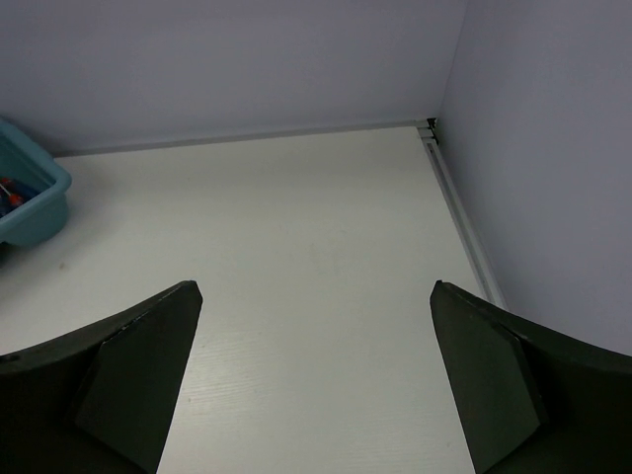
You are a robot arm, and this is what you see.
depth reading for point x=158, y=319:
11.3 centimetres
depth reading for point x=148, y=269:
58.0 centimetres
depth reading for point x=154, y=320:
11.1 centimetres
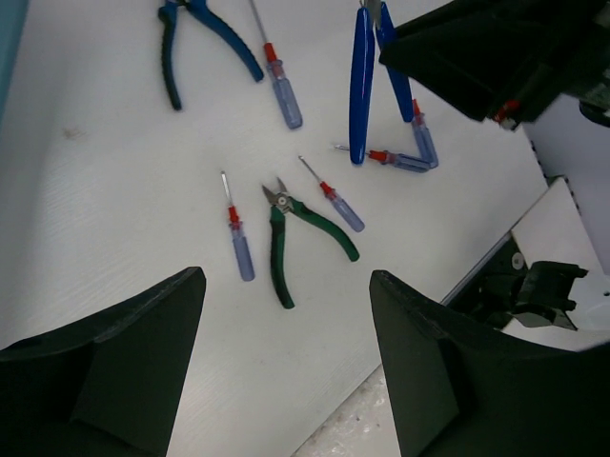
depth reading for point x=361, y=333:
49.7 centimetres
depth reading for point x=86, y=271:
36.1 centimetres
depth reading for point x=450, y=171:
57.0 centimetres
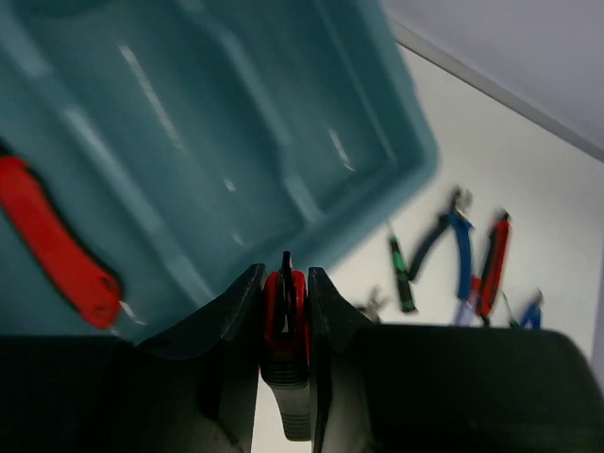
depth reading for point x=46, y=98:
22.6 centimetres
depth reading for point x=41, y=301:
27.1 centimetres
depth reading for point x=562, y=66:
48.5 centimetres
